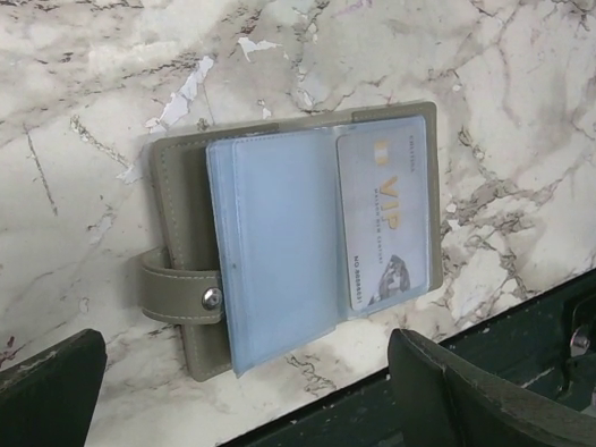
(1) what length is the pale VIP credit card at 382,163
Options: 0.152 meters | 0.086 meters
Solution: 0.086 meters
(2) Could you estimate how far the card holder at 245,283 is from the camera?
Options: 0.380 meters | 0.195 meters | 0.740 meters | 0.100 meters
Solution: 0.195 meters
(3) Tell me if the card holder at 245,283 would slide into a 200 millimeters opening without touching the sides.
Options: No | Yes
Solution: Yes
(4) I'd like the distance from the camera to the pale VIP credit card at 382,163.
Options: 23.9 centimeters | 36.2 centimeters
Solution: 23.9 centimeters
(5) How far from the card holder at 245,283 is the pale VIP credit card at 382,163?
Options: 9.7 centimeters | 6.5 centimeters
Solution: 9.7 centimeters
